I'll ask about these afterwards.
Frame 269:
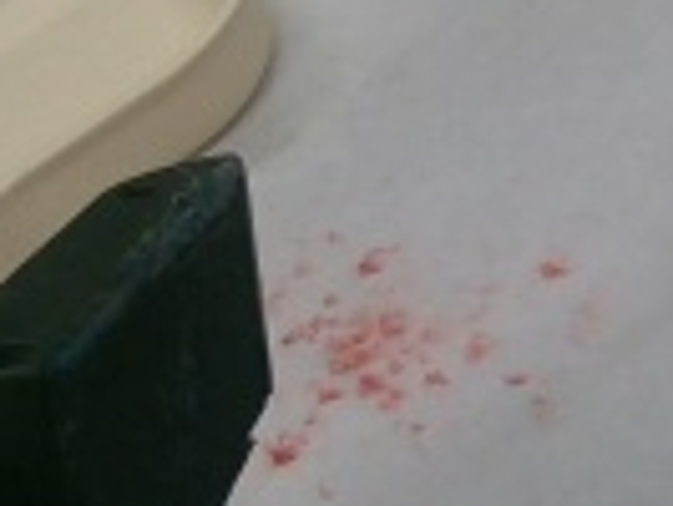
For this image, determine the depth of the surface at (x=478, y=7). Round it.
roughly 23 centimeters
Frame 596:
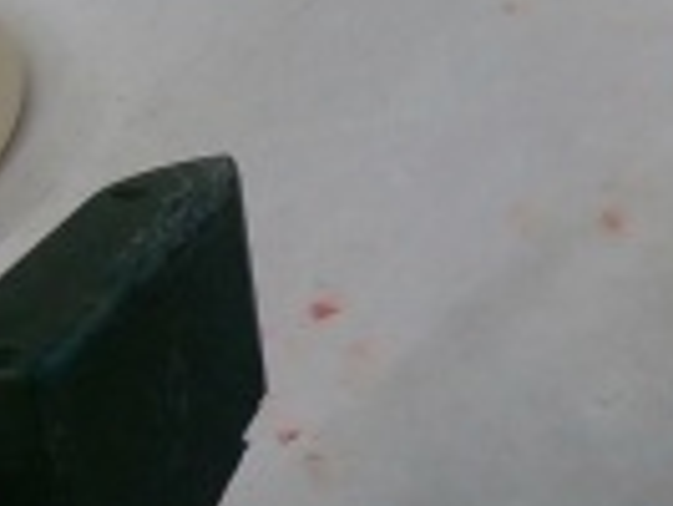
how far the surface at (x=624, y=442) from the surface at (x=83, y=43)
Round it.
roughly 15 centimeters
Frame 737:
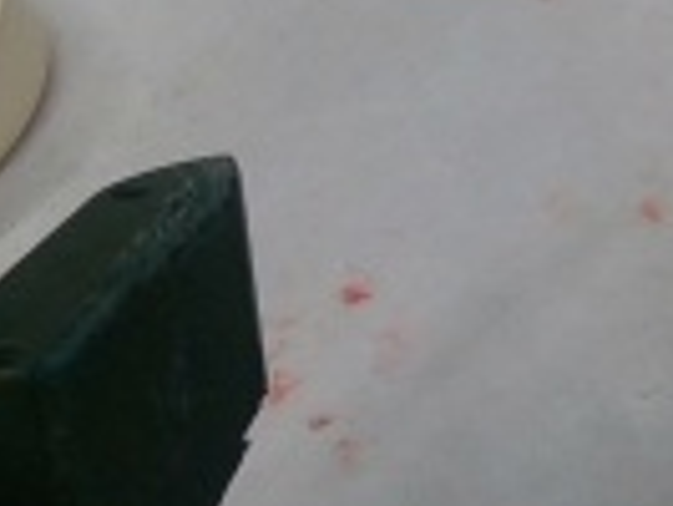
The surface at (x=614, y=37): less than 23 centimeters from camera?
yes
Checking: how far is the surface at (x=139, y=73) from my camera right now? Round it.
roughly 22 centimeters
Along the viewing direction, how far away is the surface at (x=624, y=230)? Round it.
roughly 16 centimeters
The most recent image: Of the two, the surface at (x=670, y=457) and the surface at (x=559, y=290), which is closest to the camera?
the surface at (x=670, y=457)
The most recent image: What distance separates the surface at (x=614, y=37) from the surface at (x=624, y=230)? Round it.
roughly 4 centimeters
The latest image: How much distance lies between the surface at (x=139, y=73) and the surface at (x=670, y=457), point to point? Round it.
roughly 13 centimeters
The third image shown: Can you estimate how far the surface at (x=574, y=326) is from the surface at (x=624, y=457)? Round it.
roughly 2 centimeters
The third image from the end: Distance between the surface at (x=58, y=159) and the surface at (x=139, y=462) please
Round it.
roughly 13 centimeters
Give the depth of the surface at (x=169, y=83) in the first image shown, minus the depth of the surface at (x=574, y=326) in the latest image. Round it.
6 centimeters
